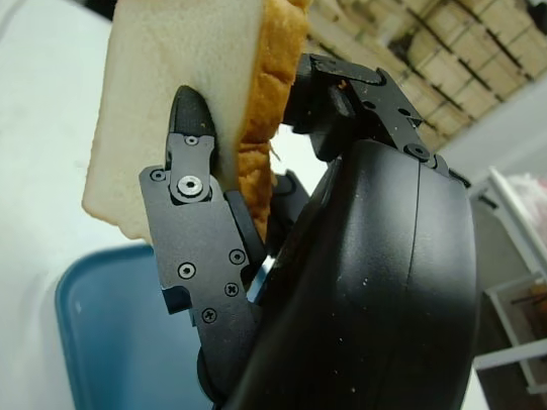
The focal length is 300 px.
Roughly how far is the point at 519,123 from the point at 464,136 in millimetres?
474

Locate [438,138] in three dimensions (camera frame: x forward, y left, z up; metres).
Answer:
(3.392, -1.788, 0.719)

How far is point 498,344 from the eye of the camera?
6.300 feet

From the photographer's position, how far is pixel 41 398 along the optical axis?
147 millimetres

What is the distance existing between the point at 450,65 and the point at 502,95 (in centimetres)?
62.0

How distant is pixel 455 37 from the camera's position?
9.158 feet

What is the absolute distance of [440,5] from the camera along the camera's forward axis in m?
2.670

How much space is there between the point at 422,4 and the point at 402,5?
0.159 metres

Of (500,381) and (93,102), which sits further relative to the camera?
(500,381)

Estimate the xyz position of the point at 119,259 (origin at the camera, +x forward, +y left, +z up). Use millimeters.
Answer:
(210, 109, -38)

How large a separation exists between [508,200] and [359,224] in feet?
5.093

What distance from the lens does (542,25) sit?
2.711m

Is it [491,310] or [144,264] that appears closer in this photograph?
[144,264]

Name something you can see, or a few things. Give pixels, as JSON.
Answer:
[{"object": "toast", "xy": [155, 80]}]

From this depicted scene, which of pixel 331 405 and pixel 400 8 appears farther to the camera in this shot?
pixel 400 8

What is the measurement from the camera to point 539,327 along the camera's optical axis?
2174 millimetres

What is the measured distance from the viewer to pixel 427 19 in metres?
2.739

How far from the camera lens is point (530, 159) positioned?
313.7 centimetres
